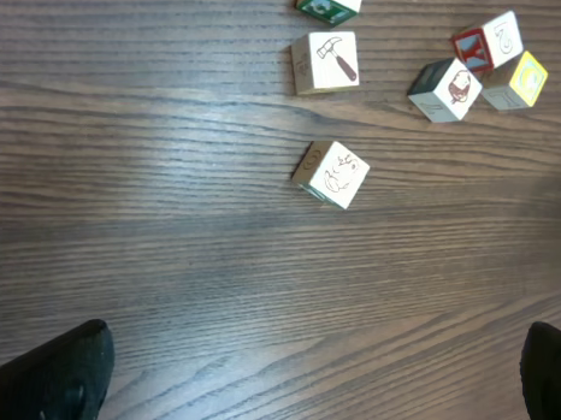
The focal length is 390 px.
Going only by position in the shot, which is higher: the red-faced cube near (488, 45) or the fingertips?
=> the red-faced cube near (488, 45)
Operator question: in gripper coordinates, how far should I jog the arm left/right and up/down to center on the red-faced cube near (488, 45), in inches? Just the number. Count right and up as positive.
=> 4.7, 2.1
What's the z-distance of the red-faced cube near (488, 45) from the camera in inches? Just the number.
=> 10.2
